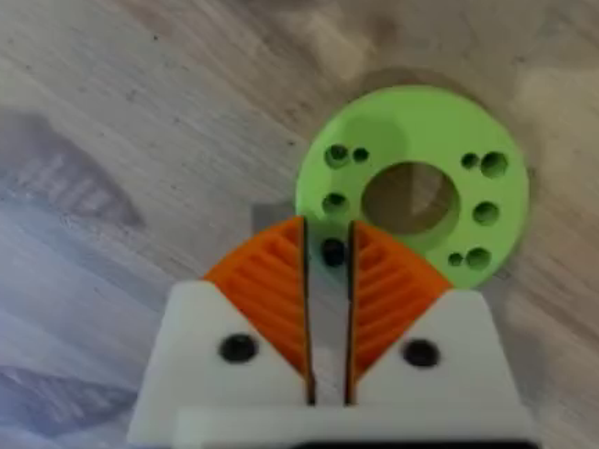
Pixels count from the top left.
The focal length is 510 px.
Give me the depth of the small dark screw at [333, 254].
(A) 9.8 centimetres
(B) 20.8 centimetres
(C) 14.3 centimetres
B
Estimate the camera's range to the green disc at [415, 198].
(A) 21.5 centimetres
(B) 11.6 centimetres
A
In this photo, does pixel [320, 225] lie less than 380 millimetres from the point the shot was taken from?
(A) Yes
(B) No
A
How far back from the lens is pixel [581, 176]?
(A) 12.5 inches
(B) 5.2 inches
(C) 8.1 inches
C
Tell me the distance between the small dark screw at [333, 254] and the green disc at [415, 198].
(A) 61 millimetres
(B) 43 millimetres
B
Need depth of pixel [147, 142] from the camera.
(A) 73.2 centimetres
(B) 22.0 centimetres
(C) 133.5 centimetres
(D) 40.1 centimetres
B
